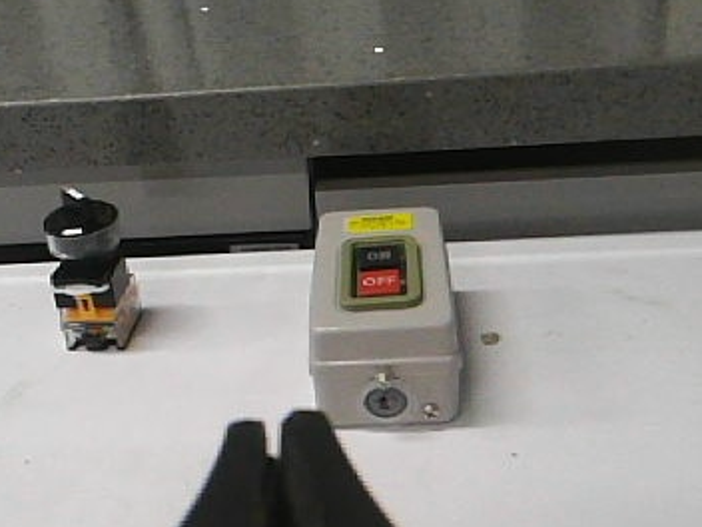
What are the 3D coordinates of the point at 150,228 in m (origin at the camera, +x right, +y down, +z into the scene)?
(-0.111, -0.019, 0.536)

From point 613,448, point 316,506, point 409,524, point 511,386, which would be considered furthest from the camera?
point 511,386

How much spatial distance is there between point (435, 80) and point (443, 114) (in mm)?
18

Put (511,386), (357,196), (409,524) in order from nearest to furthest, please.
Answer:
(409,524) < (511,386) < (357,196)

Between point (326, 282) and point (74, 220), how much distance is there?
0.401 ft

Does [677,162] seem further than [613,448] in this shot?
Yes

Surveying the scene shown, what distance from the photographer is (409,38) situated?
0.54 meters

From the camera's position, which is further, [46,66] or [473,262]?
[46,66]

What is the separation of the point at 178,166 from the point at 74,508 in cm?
20.1

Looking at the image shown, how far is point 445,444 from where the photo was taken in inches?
15.42

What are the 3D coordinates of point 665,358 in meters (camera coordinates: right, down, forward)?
(0.132, 0.040, 0.432)

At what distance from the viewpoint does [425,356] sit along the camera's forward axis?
38.1 centimetres

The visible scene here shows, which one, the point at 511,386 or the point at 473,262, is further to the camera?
the point at 473,262

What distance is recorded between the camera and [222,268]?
0.53m

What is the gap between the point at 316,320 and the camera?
38.4cm

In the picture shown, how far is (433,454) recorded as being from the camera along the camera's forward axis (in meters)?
0.39

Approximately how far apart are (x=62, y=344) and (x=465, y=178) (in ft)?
0.73

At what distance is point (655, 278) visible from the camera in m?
0.49

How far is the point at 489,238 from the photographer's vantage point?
53.5 cm

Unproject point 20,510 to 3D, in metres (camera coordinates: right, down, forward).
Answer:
(-0.126, 0.094, 0.373)

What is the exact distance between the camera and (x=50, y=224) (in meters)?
0.44

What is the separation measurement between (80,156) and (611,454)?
0.30 m

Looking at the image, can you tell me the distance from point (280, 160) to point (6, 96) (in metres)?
0.15
